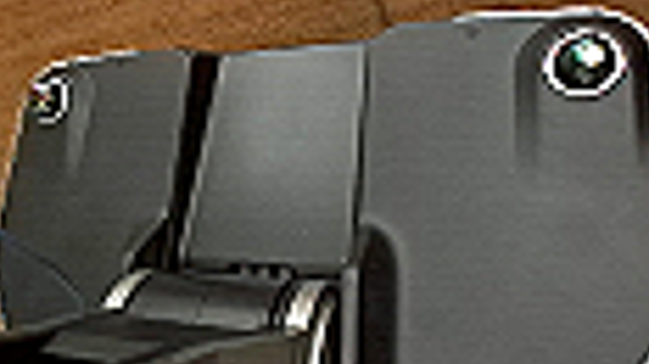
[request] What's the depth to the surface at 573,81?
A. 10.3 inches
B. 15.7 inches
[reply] B
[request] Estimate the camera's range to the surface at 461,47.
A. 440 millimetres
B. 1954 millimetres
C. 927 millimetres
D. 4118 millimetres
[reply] A
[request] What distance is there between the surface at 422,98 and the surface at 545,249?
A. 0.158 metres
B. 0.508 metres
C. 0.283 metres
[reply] A
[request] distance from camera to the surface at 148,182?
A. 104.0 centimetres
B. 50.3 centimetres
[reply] B
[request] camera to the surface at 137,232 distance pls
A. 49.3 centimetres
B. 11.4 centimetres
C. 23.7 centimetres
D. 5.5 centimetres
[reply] A
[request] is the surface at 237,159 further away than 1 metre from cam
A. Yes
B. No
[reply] B
